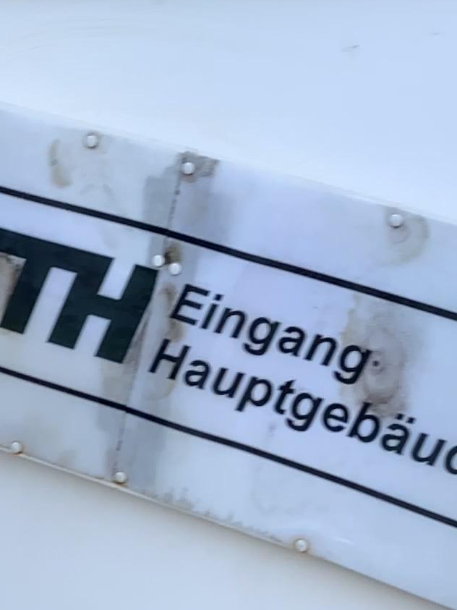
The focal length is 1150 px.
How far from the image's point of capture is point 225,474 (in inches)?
38.8

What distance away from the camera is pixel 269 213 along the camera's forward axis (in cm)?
94

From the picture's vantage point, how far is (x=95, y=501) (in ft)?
3.48

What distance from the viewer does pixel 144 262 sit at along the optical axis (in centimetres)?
99

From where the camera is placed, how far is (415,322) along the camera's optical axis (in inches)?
36.1

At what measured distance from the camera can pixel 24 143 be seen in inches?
39.7

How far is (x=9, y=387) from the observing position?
1046 mm

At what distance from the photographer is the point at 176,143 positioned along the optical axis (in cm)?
99

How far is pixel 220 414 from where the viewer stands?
975 mm

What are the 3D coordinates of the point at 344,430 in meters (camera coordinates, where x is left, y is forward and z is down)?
(-0.10, 0.95, 0.10)
